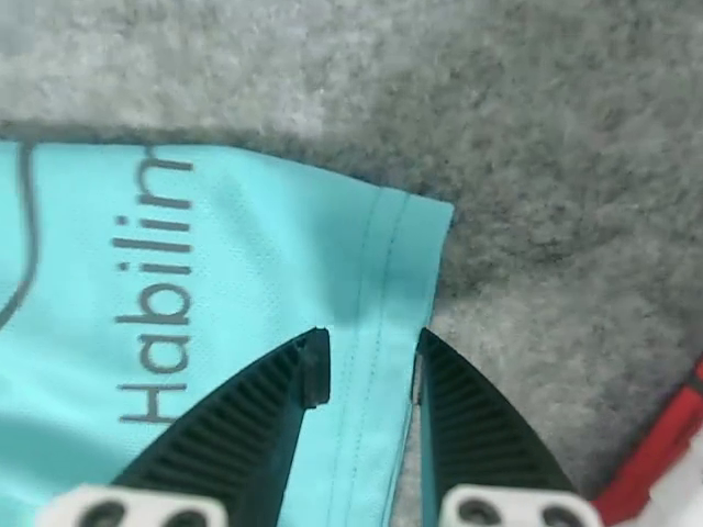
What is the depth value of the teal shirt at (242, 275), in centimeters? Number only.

12.7

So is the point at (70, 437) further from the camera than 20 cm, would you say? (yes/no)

No

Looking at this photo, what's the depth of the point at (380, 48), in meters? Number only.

0.112

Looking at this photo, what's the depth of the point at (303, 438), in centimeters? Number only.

15.2

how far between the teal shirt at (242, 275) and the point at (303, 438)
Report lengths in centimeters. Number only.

5.8

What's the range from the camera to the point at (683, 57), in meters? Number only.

0.110

